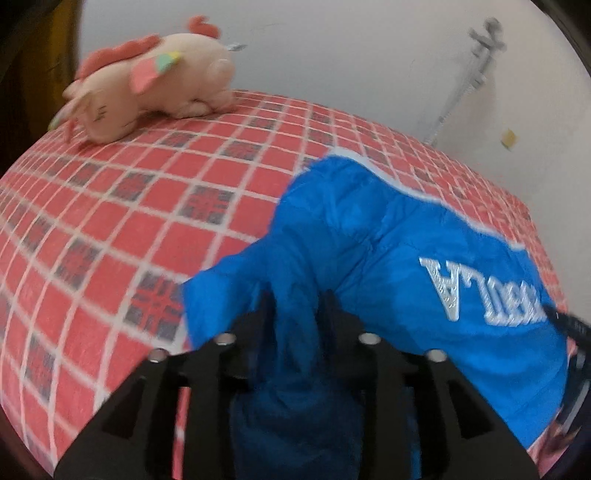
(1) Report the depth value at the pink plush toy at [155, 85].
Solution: About 0.205 m
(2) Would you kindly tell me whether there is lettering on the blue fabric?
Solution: Yes, there is.
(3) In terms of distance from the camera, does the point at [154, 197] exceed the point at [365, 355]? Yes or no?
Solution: Yes
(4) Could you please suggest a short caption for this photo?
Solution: Gripper holding blue fabric over a checked surface
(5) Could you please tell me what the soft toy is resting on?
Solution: The red checked cloth
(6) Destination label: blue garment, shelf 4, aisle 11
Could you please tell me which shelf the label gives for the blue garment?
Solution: The label gives shelf 4 for the blue garment.
